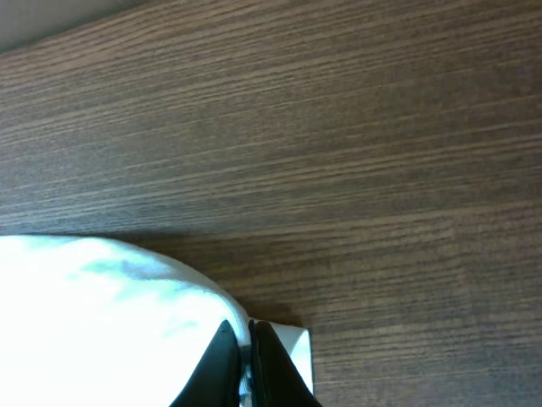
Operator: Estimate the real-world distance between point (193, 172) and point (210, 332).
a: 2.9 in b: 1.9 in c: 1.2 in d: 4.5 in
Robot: a
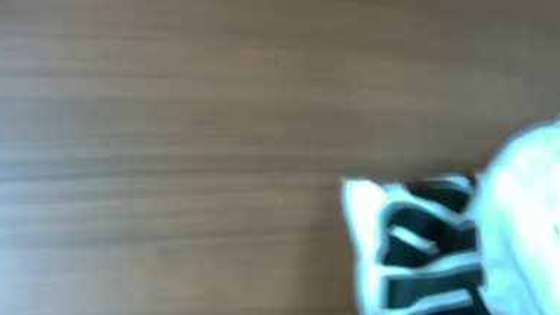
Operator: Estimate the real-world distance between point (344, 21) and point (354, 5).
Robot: 0.7 in
